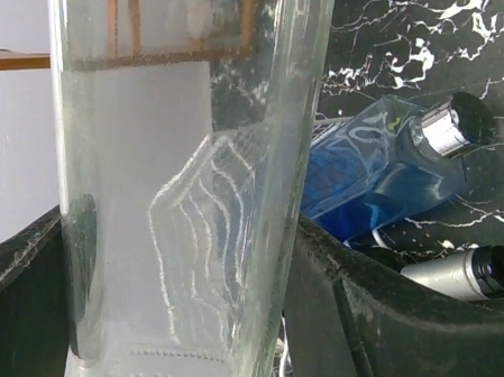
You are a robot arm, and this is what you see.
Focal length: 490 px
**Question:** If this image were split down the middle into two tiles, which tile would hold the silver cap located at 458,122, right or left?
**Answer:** right

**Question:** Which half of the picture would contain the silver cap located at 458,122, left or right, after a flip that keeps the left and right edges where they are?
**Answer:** right

